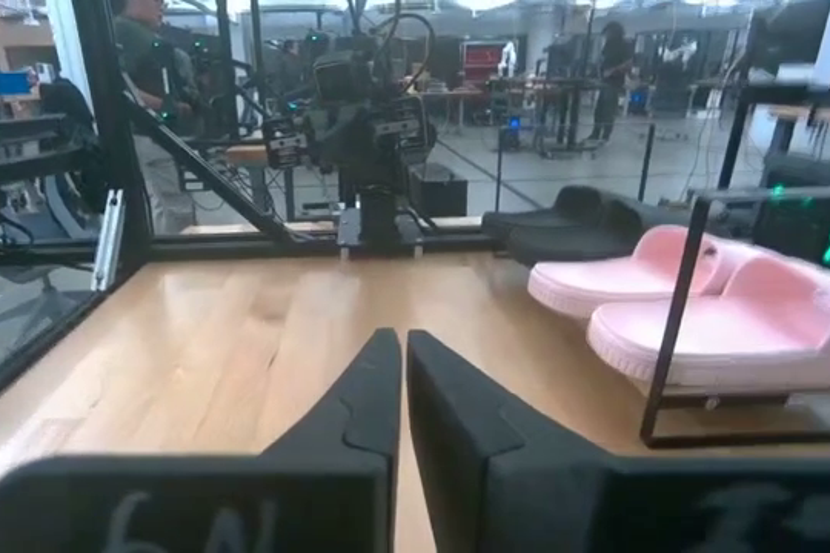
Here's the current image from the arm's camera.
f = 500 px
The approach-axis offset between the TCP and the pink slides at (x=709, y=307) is 256 millimeters.
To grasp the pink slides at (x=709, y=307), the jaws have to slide right.
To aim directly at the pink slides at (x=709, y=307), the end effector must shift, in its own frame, down.
